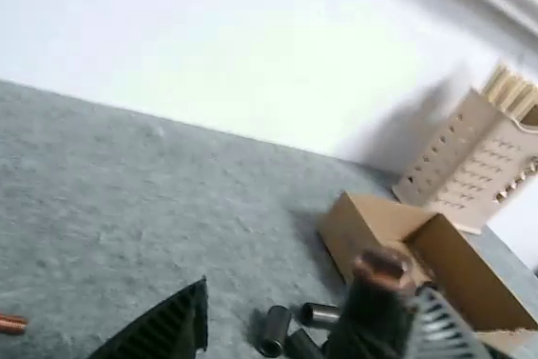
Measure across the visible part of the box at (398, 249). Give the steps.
Actual size: about 19.6 cm
Opposite edges: (324, 217), (520, 303)
Apparent size = sqrt((520 - 324)^2 + (303 - 217)^2) = 214 px
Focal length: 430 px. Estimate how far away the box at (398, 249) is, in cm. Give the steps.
Depth = focal length * actual size / apparent size = 430 * 19.6 / 214 = 39.4 cm
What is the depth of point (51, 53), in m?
0.387
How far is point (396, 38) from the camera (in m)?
0.496
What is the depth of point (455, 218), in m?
0.598
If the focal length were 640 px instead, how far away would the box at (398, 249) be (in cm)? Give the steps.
Depth = focal length * actual size / apparent size = 640 * 19.6 / 214 = 58.6 cm
